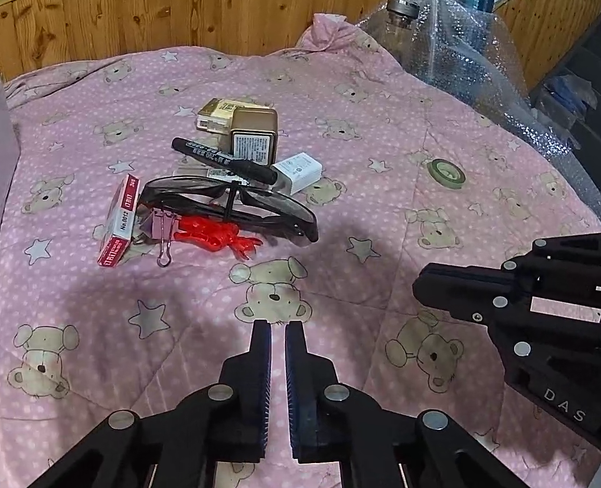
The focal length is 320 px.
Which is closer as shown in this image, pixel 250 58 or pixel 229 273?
pixel 229 273

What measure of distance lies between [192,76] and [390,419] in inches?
20.85

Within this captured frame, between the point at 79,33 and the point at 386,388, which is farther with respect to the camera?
the point at 79,33

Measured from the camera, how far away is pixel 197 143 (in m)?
0.31

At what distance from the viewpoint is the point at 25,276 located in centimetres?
19.0

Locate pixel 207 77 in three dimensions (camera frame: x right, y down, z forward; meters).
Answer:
(-0.146, -0.271, 0.450)

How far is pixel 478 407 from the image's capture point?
0.605ft

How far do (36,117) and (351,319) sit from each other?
512mm

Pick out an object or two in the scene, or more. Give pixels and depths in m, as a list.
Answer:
- pink bear-print quilt (380, 290): 0.241 m
- gold tin (254, 134): 0.288 m
- pink binder clip (162, 233): 0.223 m
- white charger block (298, 171): 0.294 m
- green tape roll (446, 171): 0.371 m
- black marker (224, 160): 0.291 m

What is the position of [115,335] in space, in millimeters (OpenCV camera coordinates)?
(-122, 62, 181)

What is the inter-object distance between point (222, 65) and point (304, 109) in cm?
19.3

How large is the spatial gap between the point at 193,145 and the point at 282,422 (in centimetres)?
27.0

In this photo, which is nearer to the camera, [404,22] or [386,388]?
[386,388]

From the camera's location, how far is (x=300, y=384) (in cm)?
8.8

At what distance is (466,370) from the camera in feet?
0.67

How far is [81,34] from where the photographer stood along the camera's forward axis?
1.149ft

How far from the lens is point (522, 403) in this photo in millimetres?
187

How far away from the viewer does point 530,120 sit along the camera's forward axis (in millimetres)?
542
